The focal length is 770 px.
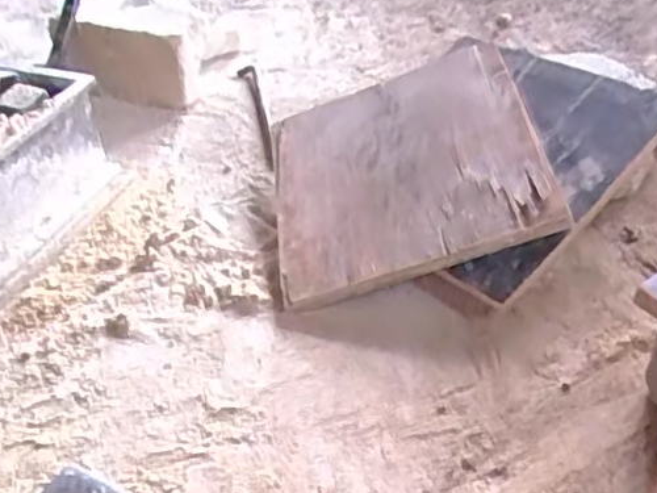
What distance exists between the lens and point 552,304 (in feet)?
2.164

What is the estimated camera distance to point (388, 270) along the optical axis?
2.115 feet

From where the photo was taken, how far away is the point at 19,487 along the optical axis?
1.802ft

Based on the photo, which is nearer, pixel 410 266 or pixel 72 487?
pixel 72 487

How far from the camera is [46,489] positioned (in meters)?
0.532

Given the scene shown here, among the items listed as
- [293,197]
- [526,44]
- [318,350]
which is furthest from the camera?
[526,44]

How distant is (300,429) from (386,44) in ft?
2.137

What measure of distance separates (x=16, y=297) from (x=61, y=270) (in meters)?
0.049

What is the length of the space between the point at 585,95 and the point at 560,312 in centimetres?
21.1

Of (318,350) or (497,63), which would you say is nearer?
(318,350)

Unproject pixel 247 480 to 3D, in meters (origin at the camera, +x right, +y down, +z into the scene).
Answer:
(-0.058, 0.167, 0.550)

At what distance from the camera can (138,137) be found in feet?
2.882

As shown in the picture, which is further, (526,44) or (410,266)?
(526,44)

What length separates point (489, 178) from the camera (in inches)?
26.53

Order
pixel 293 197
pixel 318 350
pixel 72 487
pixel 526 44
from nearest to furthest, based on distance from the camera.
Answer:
1. pixel 72 487
2. pixel 318 350
3. pixel 293 197
4. pixel 526 44

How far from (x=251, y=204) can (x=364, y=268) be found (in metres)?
0.184

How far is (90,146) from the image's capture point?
756 mm

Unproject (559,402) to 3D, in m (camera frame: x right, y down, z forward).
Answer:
(0.171, 0.116, 0.581)

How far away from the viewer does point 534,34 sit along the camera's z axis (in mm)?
1047

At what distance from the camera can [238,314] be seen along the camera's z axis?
0.666 m

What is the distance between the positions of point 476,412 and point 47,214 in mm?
432

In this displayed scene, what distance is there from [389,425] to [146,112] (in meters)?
0.520

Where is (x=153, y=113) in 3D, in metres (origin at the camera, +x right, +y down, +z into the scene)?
(-0.212, -0.161, 0.917)
